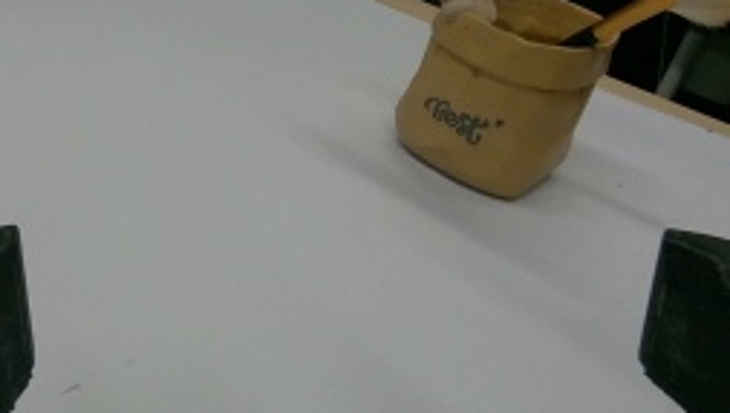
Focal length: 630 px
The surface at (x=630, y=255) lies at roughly 29.0 centimeters from the camera.
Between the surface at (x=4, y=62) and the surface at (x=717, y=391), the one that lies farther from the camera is the surface at (x=4, y=62).
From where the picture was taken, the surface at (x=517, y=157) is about 29.2 centimeters away.
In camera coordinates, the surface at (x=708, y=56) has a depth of 154.3 centimeters.
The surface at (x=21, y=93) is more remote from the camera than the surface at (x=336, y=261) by 5.3 centimeters.
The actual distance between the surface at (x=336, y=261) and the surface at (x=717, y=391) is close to 17.3 centimeters.
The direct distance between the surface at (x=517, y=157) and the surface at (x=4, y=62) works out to 27.5 centimeters.
